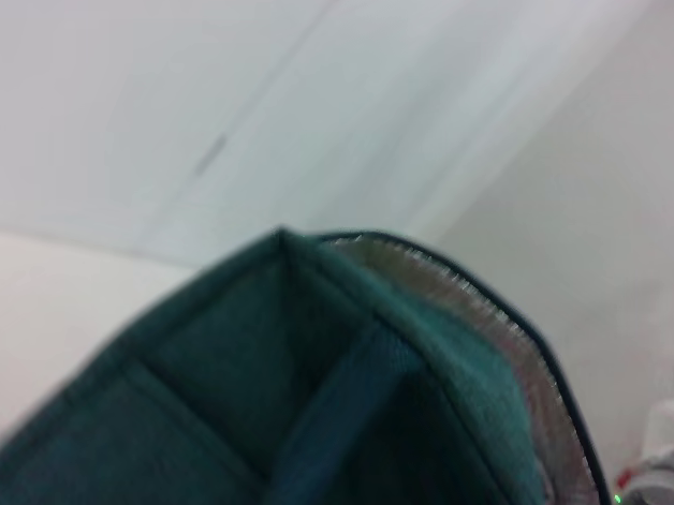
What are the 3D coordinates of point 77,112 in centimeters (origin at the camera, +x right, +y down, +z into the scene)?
(-17.3, -9.4, 44.0)

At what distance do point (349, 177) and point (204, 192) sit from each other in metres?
0.27

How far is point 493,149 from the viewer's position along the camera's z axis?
4.120 ft

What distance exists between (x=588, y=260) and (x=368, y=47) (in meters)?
0.99

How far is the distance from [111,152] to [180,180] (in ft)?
0.31

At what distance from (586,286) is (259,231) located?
950 millimetres

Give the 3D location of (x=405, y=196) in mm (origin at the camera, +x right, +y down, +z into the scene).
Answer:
(111, -91, 1065)

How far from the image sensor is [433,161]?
1.04 metres

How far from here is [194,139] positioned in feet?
1.81

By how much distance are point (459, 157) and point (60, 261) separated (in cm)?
77.6

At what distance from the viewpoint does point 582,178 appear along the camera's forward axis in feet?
4.81

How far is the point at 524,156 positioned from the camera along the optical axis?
1473 mm

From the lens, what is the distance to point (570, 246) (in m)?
1.46

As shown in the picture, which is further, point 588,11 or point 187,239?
point 588,11

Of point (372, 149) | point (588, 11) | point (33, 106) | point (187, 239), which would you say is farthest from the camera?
point (588, 11)

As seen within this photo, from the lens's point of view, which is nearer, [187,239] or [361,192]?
[187,239]

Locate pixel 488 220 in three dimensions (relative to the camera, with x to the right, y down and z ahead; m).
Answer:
(0.340, -0.072, 1.468)

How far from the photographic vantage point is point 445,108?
0.92 m

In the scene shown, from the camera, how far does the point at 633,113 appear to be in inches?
57.31

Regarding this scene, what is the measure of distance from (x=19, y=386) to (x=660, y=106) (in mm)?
1462

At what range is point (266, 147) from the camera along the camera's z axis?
0.64 metres

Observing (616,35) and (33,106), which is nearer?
(33,106)

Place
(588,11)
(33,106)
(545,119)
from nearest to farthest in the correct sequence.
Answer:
(33,106) → (588,11) → (545,119)
